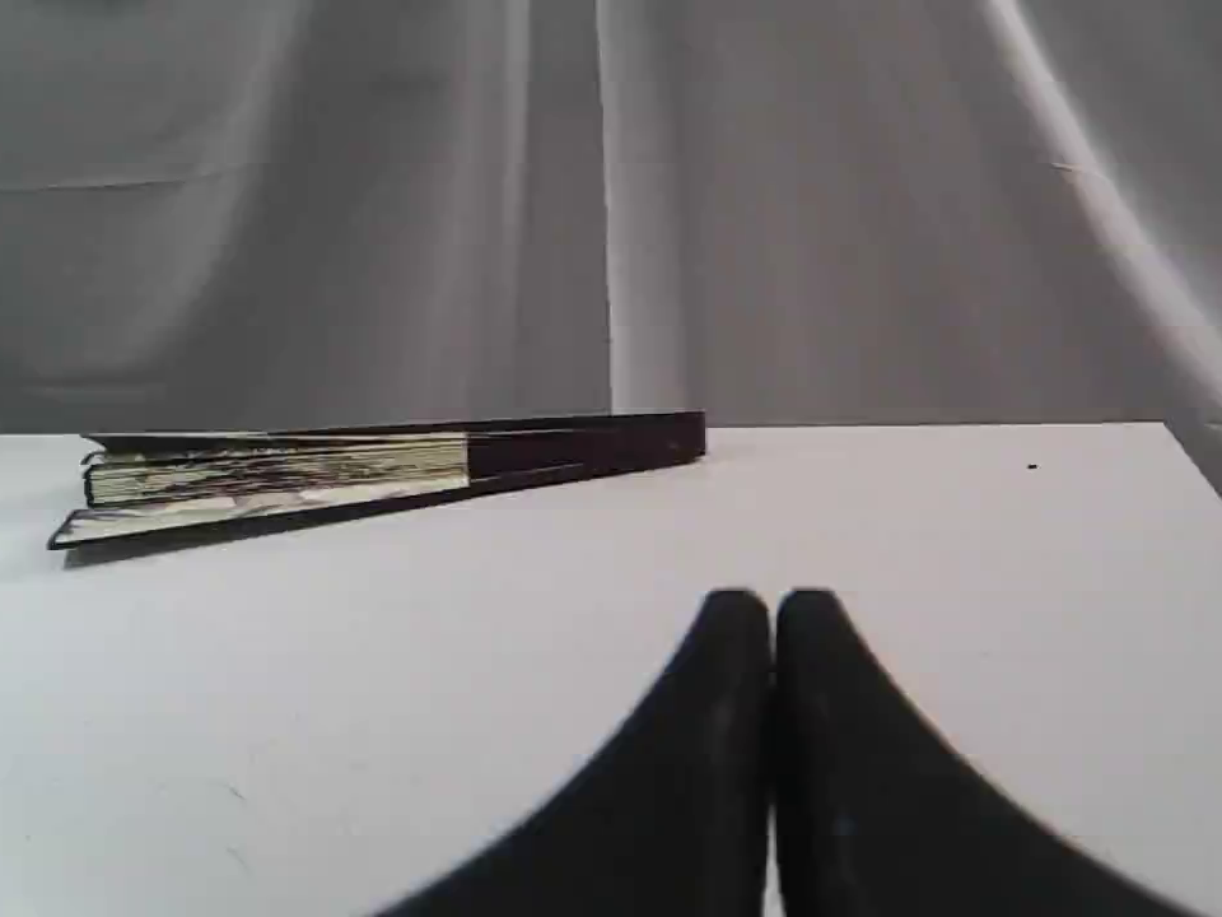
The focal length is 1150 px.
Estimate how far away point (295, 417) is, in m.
1.111
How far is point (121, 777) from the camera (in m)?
0.425
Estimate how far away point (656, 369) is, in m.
1.078
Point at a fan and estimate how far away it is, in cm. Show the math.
Position in the image: (349, 473)
Edge pixels: (84, 491), (704, 419)
Size in the image = sqrt((704 - 84)^2 + (491 - 419)^2) = 624 px
Actual size ≈ 32.8 cm
Depth = focal length * actual size / size in the image = 1150 * 32.8 / 624 = 60.4 cm
